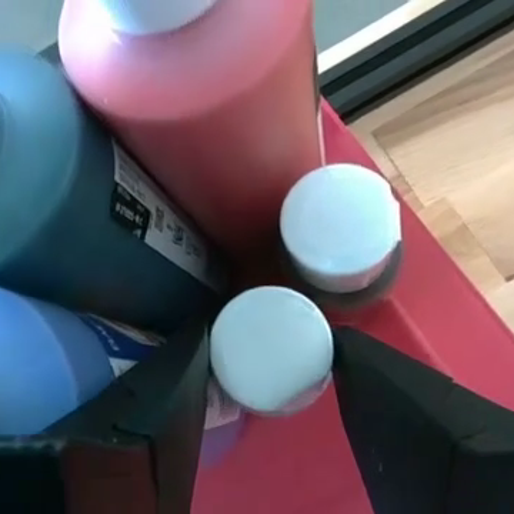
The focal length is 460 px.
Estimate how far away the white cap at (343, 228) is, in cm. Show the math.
Physical size ≈ 2.6 cm
Edge pixels: (280, 228), (400, 228)
Size in the image = 400 - 280 = 120 px
Distance from the camera = focal length × physical size / size in the image = 460 × 2.6 / 120 = 10.0 cm
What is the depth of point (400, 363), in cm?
8.3
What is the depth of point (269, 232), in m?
0.140
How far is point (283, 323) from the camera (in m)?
0.101
